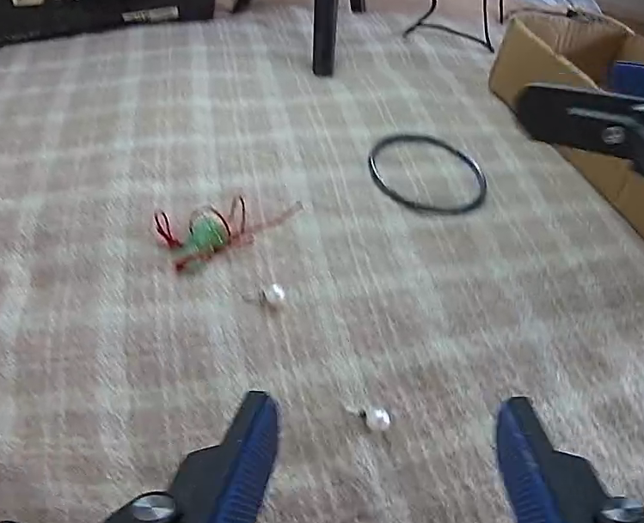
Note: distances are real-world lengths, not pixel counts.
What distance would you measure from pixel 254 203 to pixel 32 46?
269mm

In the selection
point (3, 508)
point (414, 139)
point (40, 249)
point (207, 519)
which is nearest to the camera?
point (207, 519)

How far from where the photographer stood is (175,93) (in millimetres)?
328

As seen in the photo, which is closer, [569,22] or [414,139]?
[414,139]

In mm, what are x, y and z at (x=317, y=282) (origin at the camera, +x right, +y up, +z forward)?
(-2, -9, 237)

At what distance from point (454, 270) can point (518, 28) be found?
0.204 metres

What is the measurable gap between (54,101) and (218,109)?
0.378 feet

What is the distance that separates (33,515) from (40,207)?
157mm

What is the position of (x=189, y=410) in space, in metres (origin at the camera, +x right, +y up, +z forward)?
(-0.051, -0.055, 0.190)

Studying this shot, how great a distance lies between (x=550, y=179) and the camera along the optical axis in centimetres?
31.5

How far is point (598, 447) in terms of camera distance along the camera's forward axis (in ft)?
0.633

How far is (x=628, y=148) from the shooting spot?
0.123m

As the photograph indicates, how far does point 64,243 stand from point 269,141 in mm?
131

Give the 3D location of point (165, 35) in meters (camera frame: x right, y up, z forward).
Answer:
(-0.129, 0.179, 0.384)

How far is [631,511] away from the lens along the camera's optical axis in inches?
2.68

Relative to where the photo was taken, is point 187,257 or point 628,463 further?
point 187,257

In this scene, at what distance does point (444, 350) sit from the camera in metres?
0.219

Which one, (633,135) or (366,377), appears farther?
(366,377)

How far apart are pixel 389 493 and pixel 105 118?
26.7 centimetres

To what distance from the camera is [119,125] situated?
298 millimetres

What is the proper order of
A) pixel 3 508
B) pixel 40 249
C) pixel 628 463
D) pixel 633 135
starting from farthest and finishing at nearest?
pixel 40 249, pixel 628 463, pixel 3 508, pixel 633 135

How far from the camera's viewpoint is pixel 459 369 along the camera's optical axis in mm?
214

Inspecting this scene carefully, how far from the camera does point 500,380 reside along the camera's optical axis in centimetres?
21.2
